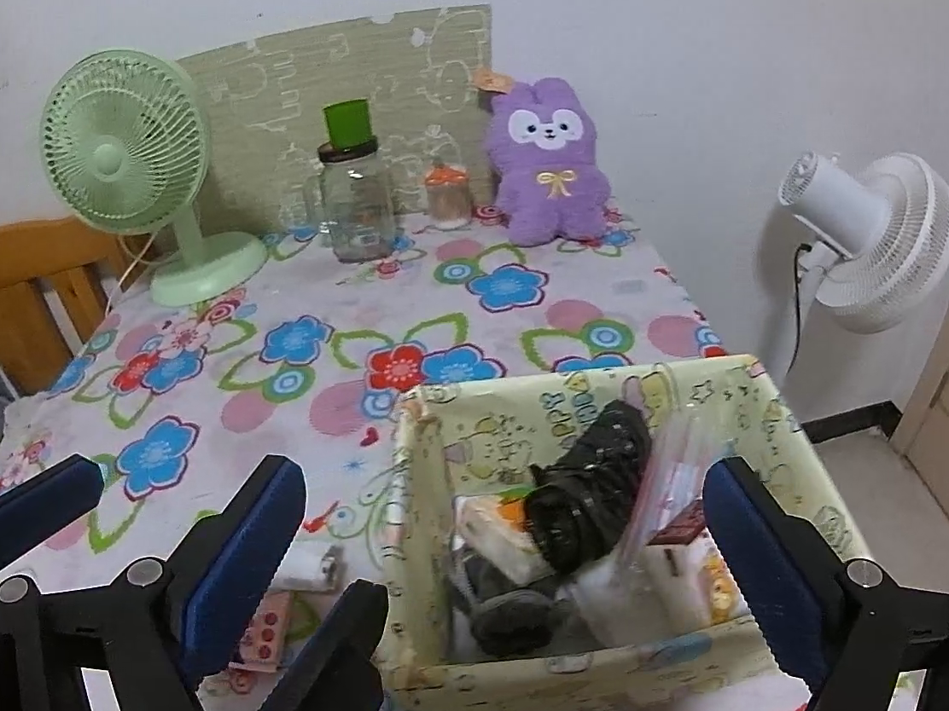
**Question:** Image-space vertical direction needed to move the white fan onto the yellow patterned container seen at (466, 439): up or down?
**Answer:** down

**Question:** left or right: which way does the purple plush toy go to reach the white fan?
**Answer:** right

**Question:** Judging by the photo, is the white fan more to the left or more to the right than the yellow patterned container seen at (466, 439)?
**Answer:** right

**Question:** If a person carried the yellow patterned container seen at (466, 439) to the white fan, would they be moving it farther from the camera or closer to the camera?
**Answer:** farther

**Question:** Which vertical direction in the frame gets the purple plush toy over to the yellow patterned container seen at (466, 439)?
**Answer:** down

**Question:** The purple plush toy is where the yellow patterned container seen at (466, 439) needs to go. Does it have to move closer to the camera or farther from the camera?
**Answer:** farther

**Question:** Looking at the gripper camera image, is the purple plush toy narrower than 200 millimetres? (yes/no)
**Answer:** Yes.

